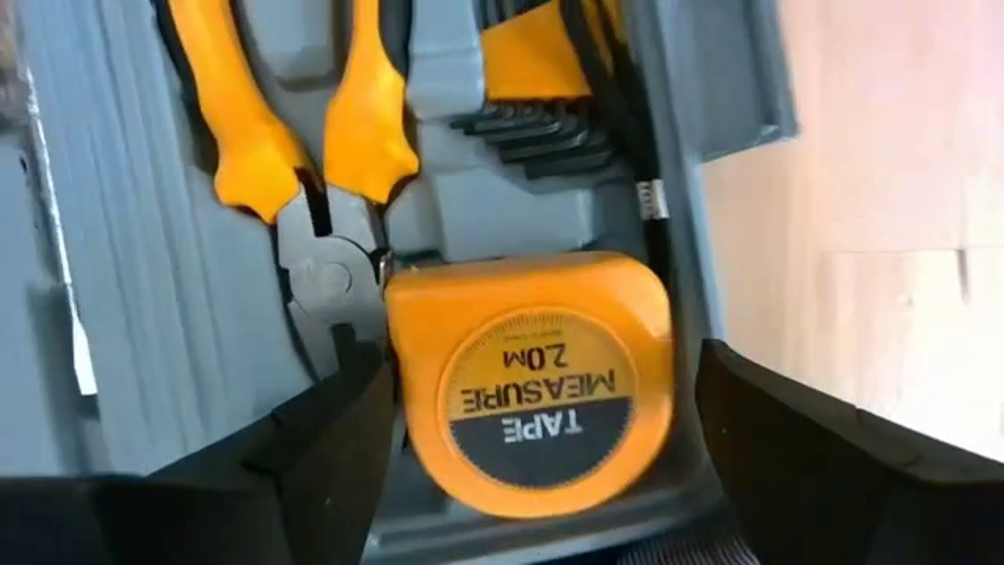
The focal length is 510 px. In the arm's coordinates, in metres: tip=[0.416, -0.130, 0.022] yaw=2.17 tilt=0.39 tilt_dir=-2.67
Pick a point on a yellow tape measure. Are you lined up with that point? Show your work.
Yellow tape measure: pixel (534, 385)
Going straight down, the gripper lands at: (554, 370)
Offset right in the picture: about -0.006 m
Offset up in the picture: about -0.001 m
Picture right, in the arm's axes = (cos(yaw), sin(yaw)) = (cos(2.17), sin(2.17)) = (-0.564, 0.826)
Picture up, in the arm's axes = (-sin(yaw), cos(yaw)) = (-0.826, -0.564)
Move = offset right * picture right + offset up * picture up = -0.006 * (-0.564, 0.826) + (-0.001) * (-0.826, -0.564) = (0.004, -0.004) m
New position = tip + move = (0.416, -0.130) + (0.004, -0.004) = (0.420, -0.134) m
Distance to move = sqrt(0.004^2 + (-0.004)^2) = 0.006 m
Lined up (within 0.02 m)? 0.006 < 0.02, so yes
